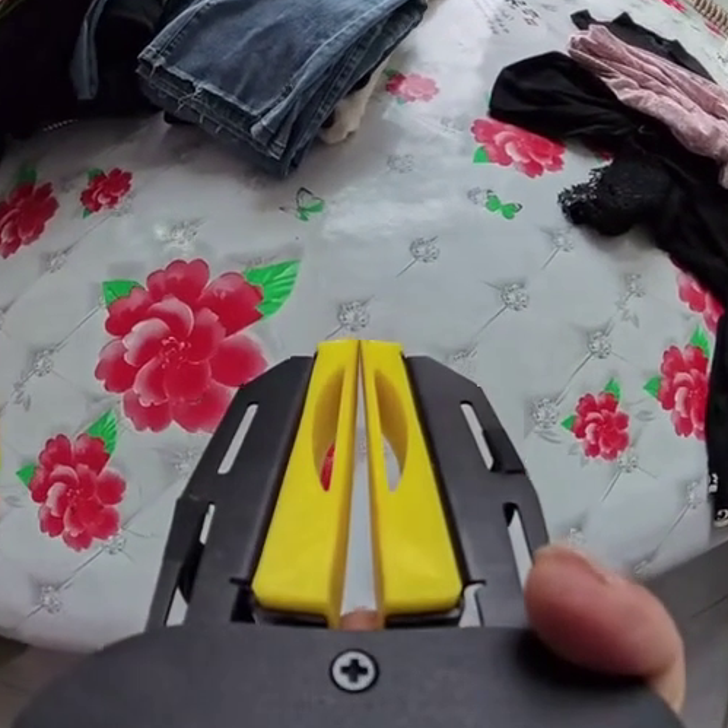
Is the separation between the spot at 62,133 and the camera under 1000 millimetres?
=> Yes.
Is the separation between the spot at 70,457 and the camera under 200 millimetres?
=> No.
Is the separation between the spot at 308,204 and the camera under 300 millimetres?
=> No.
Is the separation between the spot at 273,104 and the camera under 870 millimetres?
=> Yes.
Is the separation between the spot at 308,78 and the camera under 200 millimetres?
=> No.
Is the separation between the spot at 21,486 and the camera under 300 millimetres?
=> No.
